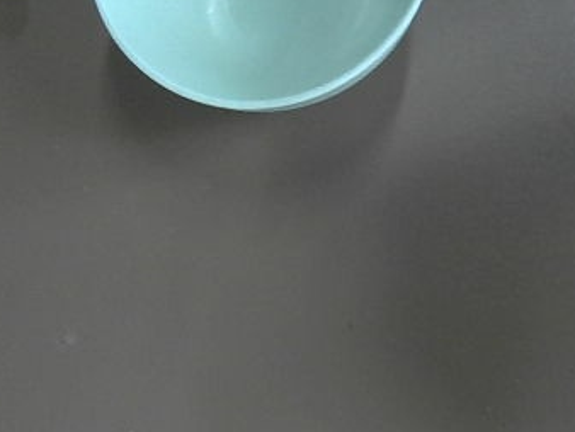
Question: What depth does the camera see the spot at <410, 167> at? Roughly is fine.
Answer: 13in.

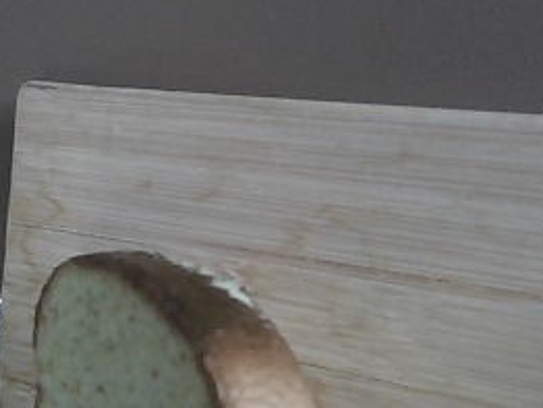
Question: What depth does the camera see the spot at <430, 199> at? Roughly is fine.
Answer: 9in.

